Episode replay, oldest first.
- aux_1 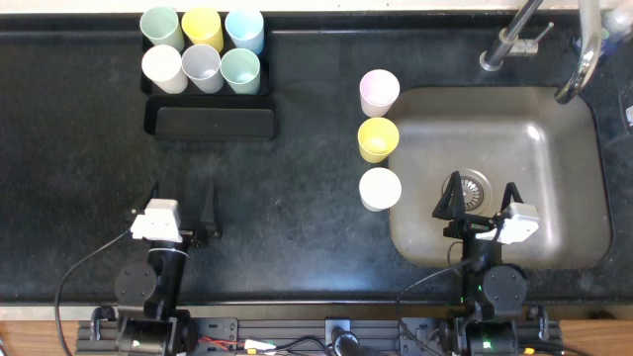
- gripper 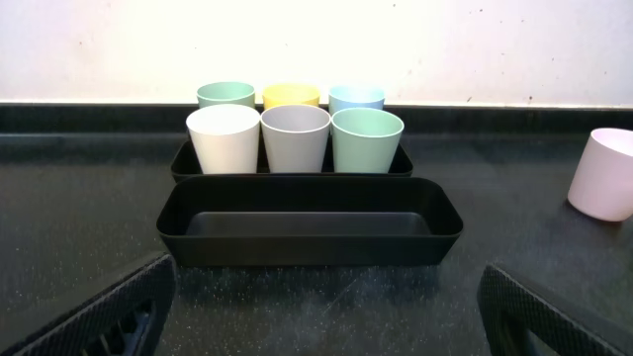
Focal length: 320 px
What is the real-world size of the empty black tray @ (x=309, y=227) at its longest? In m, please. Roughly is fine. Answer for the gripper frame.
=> 0.28m
